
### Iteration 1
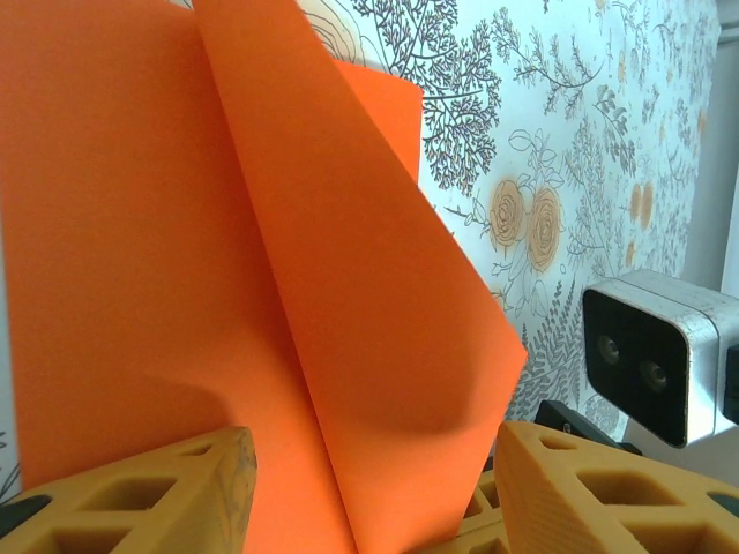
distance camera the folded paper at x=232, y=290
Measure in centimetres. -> 9 cm
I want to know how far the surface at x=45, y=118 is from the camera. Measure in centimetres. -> 7 cm
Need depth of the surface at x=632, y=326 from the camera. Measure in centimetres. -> 13 cm

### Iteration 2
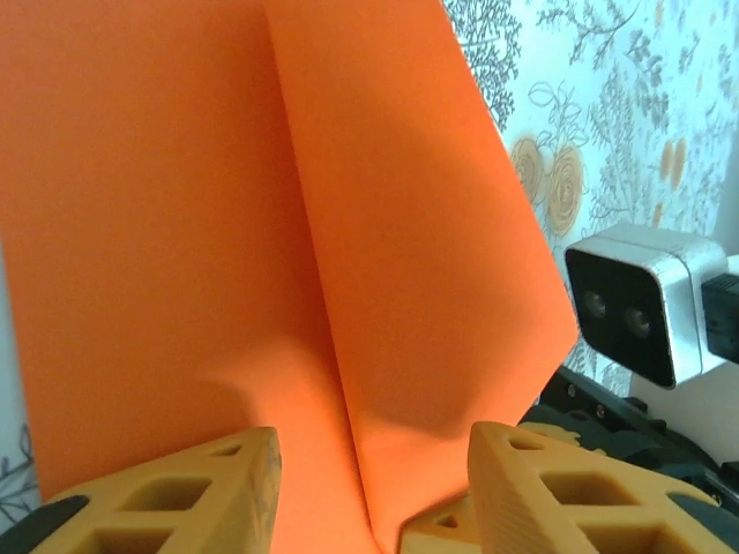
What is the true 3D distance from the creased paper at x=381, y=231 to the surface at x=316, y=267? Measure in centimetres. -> 3 cm

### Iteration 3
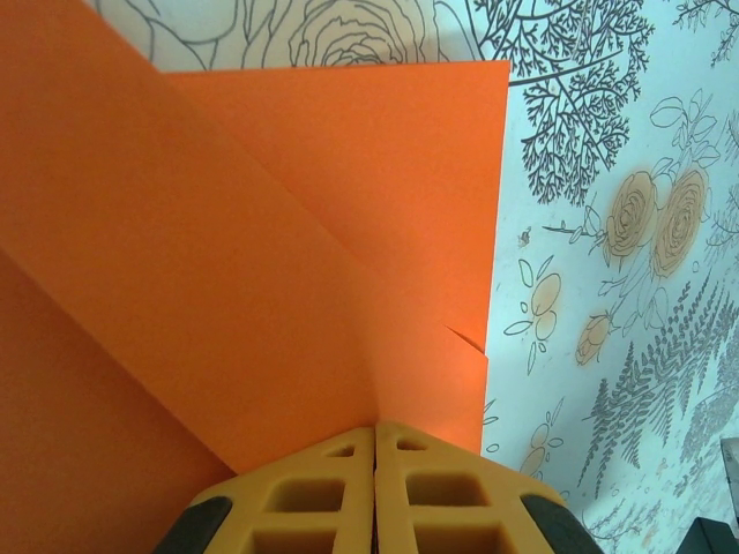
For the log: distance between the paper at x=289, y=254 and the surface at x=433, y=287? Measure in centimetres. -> 3 cm
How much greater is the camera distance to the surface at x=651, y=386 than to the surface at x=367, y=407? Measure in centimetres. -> 11 cm

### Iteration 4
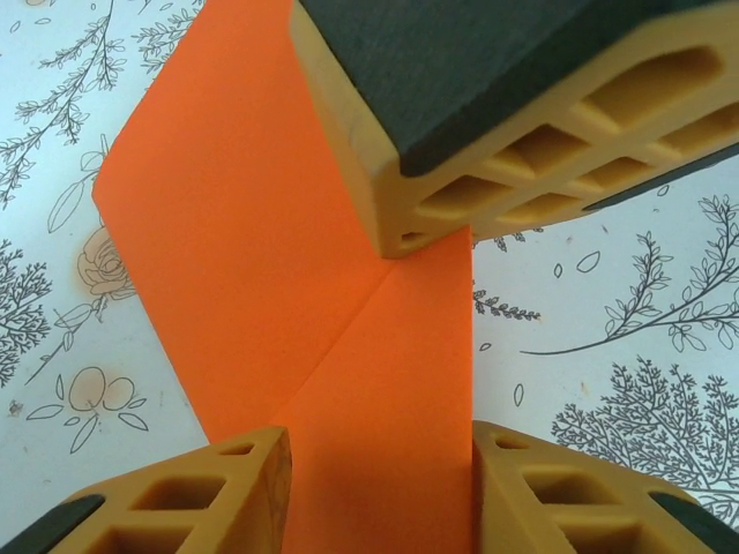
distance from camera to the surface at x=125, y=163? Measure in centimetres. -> 14 cm
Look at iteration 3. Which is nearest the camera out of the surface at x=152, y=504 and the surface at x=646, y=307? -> the surface at x=152, y=504
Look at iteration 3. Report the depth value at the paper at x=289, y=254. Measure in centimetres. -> 7 cm
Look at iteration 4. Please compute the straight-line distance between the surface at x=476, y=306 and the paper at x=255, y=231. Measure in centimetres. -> 6 cm
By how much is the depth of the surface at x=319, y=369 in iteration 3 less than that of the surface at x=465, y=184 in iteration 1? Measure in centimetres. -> 8 cm
